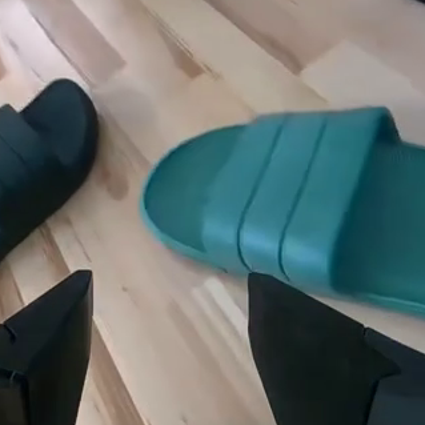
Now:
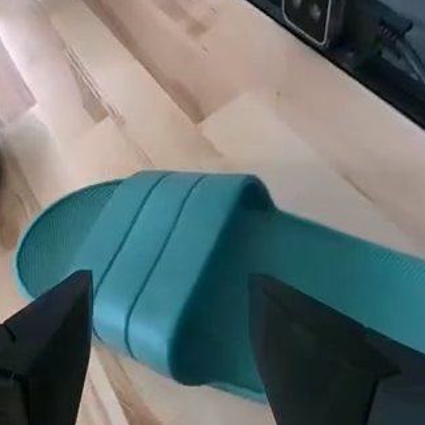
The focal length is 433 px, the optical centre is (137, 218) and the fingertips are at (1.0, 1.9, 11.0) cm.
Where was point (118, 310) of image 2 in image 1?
[270, 237]
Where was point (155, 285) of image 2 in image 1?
[306, 210]
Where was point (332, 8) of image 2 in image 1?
out of view
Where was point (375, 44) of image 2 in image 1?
out of view
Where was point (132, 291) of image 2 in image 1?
[281, 218]
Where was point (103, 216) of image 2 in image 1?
[236, 154]
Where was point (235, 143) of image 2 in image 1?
[339, 89]
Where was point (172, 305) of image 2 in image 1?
[329, 224]
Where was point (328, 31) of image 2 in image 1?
out of view
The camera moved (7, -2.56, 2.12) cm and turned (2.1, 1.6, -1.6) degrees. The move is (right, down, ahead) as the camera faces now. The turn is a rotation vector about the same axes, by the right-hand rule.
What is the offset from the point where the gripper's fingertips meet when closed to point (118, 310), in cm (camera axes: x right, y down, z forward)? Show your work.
Match in image 1: (270, 237)
Lens distortion: small
With the camera's turn undone = (270, 237) rotated by (-2.1, -1.6, 1.6) degrees = (256, 256)
Shift in x = 256 - 118 = 138 px
Pixels from centre = 256 - 137 = 119 px
Depth = (focal length * move right - pixels from centre * move ahead) / shift = (433 * 7 - 119 * 2.12) / 138 = (3031 - 252.28) / 138 = 2778.72 / 138 = 20.1 cm
Right of the camera = (x - centre x) * depth / focal length = (118 - 137) * 20.1 / 433 = -0.9 cm
Down from the camera = (y - centre y) * depth / focal length = (310 - 218) * 20.1 / 433 = 4.3 cm
Offset = (right, down, depth) - fingertips = (-0.9, 4.3, 20.1) - (1.0, 1.9, 11.0) = (-1.9, 2.4, 9.1) cm
Would closing now pinch that exact spot? no
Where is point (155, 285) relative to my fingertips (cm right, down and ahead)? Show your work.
Match in image 1: (306, 210)
Lens distortion: small
With the camera's turn undone = (306, 210) rotated by (-2.1, -1.6, 1.6) degrees = (292, 230)
Shift in x = 292 - 155 = 137 px
Pixels from centre = 292 - 137 = 155 px
Depth = (focal length * move right - pixels from centre * move ahead) / shift = (433 * 7 - 155 * 2.12) / 137 = (3031 - 328.6) / 137 = 2702.4 / 137 = 19.7 cm
Right of the camera = (x - centre x) * depth / focal length = (155 - 137) * 19.7 / 433 = 0.8 cm
Down from the camera = (y - centre y) * depth / focal length = (285 - 218) * 19.7 / 433 = 3.0 cm
Offset = (right, down, depth) - fingertips = (0.8, 3.0, 19.7) - (1.0, 1.9, 11.0) = (-0.2, 1.1, 8.7) cm
Would closing now pinch that exact spot? no
